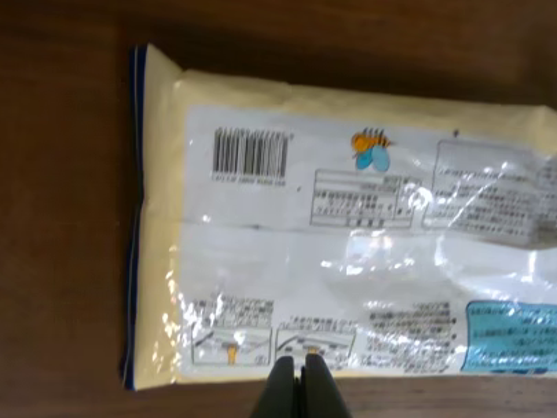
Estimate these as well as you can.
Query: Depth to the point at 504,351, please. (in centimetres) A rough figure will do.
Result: 18
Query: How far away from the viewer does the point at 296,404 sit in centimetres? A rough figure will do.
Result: 7
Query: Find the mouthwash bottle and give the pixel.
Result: Not in view
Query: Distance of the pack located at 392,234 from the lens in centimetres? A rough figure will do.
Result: 17
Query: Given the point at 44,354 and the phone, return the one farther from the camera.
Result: Phone not visible
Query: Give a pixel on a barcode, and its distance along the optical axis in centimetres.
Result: 252,151, 16 centimeters
